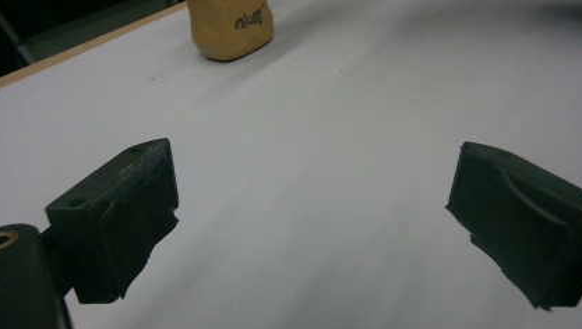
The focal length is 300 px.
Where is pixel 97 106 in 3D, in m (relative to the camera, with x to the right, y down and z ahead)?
(-0.173, -0.052, 0.269)

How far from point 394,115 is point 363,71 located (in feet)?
0.215

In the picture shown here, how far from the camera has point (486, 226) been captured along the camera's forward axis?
77mm

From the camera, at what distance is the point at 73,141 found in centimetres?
23.5

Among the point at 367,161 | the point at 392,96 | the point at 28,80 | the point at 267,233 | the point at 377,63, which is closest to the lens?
the point at 267,233

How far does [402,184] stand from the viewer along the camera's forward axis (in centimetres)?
17.0

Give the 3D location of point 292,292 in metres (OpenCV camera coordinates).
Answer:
(0.001, 0.057, 0.134)

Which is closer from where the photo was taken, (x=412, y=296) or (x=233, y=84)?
(x=412, y=296)

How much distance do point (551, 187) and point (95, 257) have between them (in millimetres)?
98

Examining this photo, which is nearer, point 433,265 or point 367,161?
point 433,265

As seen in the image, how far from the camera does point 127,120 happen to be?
0.247m

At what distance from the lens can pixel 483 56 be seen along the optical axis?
25.9cm

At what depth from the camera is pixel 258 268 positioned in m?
0.144

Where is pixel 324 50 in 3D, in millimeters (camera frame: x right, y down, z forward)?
(33, -111, 296)

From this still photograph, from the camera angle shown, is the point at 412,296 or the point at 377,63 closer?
the point at 412,296

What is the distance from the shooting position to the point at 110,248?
6.6 centimetres

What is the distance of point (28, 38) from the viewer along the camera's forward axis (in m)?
1.292

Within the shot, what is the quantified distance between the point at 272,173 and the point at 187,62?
19.3cm

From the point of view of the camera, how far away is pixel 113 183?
70 mm

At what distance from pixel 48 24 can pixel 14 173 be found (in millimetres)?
1555

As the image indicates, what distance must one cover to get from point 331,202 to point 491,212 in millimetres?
97

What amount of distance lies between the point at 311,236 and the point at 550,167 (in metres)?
0.140

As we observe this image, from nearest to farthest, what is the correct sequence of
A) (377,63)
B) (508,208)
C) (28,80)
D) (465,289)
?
(508,208) → (465,289) → (377,63) → (28,80)
